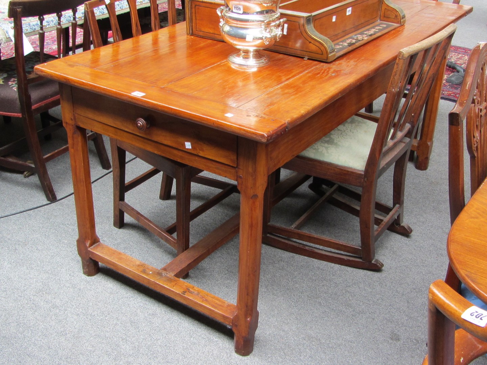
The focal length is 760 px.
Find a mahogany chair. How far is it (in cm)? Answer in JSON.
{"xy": [366, 163], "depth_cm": 265.2}
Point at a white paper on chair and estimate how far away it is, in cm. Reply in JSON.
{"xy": [26, 42], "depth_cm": 302.2}
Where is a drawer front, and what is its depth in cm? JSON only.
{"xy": [158, 126], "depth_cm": 230.5}
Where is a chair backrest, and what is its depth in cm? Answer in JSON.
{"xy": [411, 106], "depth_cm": 266.9}
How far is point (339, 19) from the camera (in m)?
2.749
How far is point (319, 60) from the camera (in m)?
2.546
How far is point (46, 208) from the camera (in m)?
3.174
